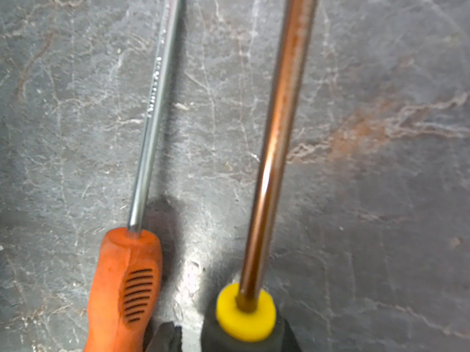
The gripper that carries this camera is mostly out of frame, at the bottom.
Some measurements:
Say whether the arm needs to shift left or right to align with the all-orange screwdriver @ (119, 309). left
